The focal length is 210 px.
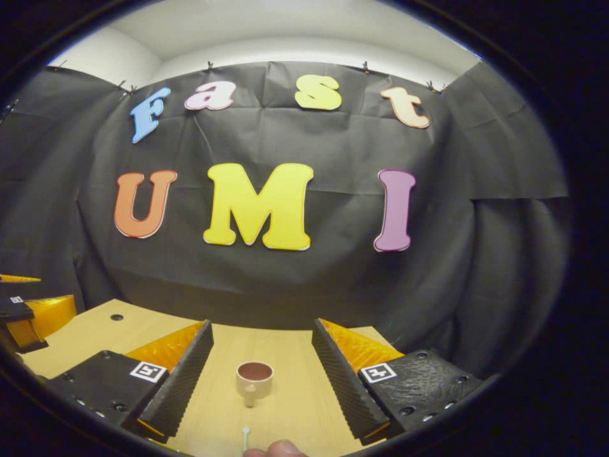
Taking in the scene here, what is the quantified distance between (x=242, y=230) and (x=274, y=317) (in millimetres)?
374

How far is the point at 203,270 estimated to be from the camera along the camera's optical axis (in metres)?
0.614

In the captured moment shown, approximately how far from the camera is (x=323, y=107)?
2.310 feet

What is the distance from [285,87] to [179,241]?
2.799ft

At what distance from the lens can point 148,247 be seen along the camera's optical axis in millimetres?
586

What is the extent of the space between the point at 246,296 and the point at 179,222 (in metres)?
0.382

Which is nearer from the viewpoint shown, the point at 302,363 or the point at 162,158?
the point at 302,363

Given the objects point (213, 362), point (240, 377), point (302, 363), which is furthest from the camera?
point (302, 363)

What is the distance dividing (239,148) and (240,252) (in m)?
0.416

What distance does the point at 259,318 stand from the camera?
0.655m

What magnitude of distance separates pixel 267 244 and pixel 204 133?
54.8 centimetres

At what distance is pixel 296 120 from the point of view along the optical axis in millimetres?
684

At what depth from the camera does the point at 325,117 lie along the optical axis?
0.697 meters

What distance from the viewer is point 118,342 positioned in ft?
1.011

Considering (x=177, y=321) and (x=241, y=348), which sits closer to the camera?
(x=241, y=348)

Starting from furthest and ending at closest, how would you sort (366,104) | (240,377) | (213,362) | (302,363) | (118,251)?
(366,104) > (118,251) > (302,363) > (213,362) > (240,377)

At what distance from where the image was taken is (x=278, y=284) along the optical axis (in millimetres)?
644

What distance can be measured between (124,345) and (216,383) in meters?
0.317

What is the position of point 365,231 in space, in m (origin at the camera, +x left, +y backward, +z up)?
(-0.204, -0.651, -0.010)

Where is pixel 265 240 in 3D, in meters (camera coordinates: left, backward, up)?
(0.124, -0.638, -0.043)

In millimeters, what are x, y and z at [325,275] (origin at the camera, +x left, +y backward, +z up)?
(-74, -657, -174)

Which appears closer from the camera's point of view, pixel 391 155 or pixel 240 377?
pixel 240 377

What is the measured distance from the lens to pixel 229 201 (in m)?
0.632
